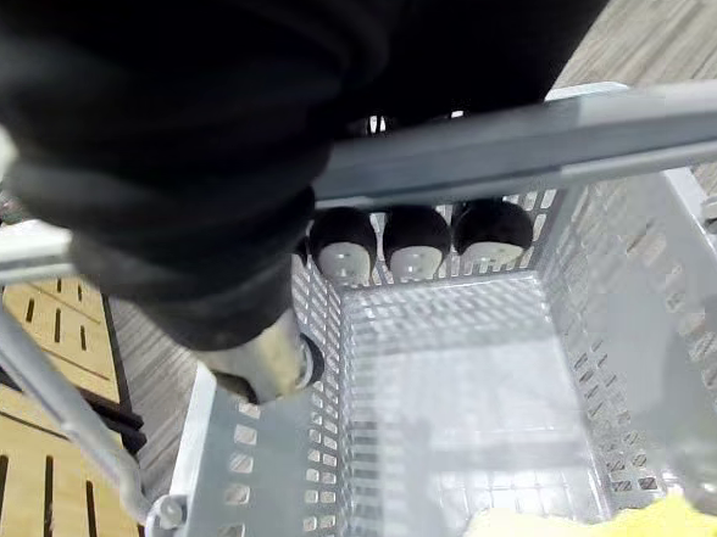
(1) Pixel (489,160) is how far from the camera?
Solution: 0.080 m.
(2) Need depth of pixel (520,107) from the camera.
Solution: 0.078 m.
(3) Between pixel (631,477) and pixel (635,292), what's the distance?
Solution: 0.132 m.
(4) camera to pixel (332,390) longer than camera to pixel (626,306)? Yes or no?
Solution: Yes.
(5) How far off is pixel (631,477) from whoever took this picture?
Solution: 0.250 m.
